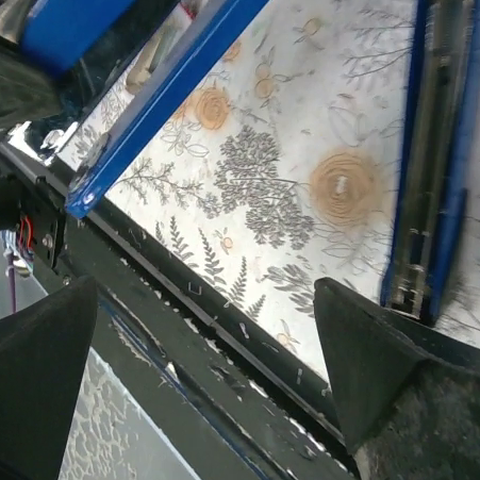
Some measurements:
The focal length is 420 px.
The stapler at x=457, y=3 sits 141mm from the gripper's fingertips.
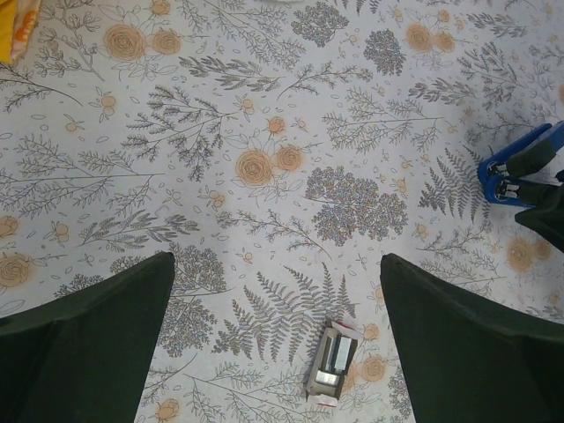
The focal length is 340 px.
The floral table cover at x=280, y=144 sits 247mm from the gripper's fingertips.
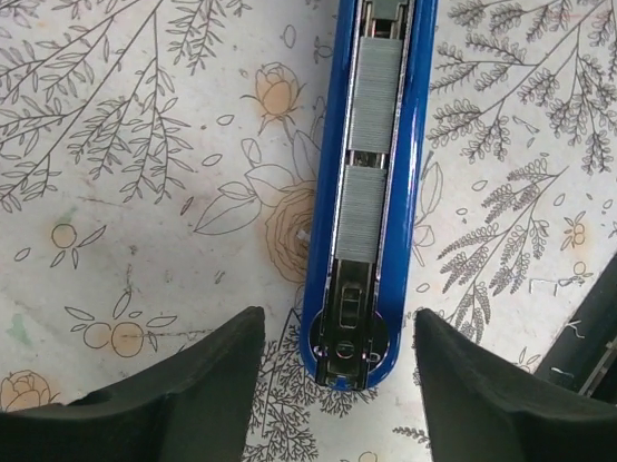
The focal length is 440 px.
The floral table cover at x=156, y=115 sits 96mm from the gripper's fingertips.
